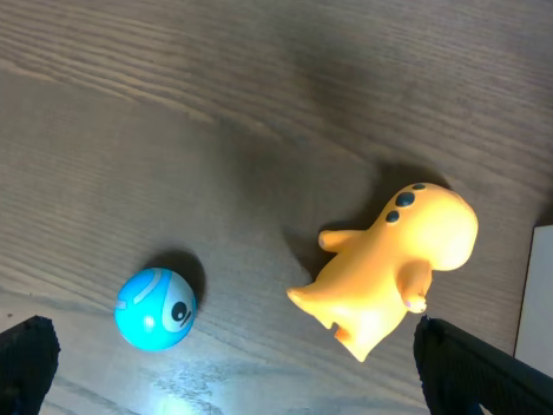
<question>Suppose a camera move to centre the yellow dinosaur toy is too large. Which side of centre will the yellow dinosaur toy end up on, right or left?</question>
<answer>left</answer>
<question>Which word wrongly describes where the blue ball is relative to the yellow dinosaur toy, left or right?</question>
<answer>right</answer>
